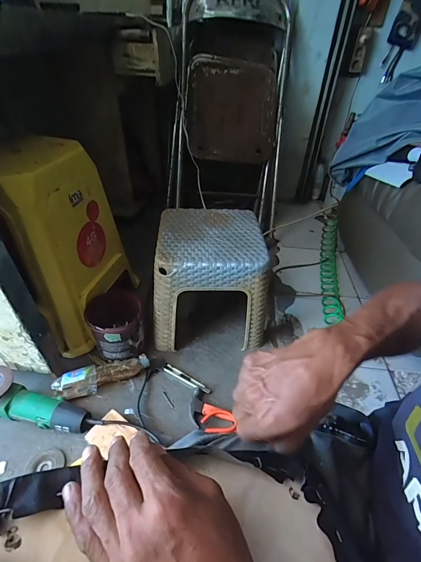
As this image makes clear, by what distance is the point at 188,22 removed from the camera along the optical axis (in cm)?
102.3

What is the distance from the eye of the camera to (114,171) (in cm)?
113.6

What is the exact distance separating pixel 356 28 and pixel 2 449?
1.907m

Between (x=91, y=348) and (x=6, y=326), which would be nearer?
(x=6, y=326)

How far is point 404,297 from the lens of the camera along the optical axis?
353mm

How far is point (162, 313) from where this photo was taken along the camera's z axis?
0.772m

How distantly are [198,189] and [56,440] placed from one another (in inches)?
36.34

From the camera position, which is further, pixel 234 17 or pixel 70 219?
pixel 234 17

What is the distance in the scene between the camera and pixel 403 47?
1.388 meters

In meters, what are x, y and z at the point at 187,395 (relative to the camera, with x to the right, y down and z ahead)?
(-0.057, 0.282, 0.749)

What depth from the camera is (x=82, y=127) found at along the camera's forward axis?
3.361 ft

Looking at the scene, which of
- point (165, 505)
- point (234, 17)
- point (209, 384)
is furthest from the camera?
point (234, 17)

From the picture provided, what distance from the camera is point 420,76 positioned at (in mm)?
935

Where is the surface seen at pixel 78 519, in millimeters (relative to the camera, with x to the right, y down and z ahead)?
(-94, 170, 216)

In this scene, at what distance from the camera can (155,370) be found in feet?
2.604

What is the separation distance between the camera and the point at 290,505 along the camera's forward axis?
308 mm

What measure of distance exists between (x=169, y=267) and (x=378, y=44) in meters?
1.521

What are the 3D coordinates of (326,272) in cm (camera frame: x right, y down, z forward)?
(42.6, -3.1, 111.4)

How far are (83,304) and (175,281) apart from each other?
0.828ft

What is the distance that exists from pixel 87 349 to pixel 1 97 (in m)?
0.817

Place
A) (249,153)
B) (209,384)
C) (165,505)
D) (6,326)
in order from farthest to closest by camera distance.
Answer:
(249,153) → (209,384) → (6,326) → (165,505)

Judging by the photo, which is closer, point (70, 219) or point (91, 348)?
point (70, 219)

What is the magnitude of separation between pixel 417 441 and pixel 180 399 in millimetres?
561
